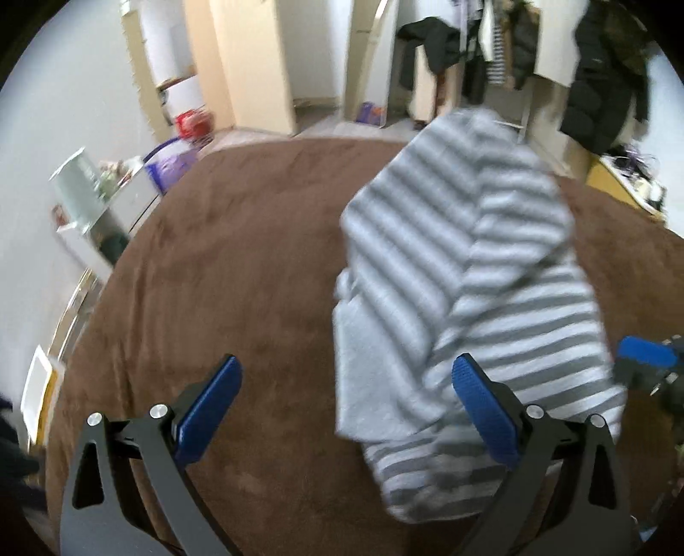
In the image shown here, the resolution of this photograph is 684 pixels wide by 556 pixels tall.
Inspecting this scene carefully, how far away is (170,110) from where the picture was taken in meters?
2.237

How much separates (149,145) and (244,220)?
134.1 cm

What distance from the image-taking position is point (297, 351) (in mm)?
215

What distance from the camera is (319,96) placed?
1715mm

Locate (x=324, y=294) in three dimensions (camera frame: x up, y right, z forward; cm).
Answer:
(-1.1, -1.8, 24.6)

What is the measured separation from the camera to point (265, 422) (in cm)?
17.9

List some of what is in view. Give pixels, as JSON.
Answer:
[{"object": "pale kettle", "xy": [77, 188]}]

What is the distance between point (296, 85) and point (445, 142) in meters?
2.152

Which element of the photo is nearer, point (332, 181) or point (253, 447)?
point (253, 447)

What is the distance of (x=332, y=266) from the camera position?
0.265 metres

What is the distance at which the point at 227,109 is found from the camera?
65.63 inches

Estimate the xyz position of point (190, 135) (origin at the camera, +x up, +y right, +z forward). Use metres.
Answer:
(1.298, -1.355, 1.763)

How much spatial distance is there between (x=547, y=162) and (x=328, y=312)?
1.968 meters

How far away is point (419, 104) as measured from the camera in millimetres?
1361

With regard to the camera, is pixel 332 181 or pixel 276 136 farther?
pixel 276 136

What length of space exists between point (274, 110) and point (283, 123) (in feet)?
0.382

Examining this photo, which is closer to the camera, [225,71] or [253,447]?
[253,447]

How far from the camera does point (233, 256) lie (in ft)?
0.904
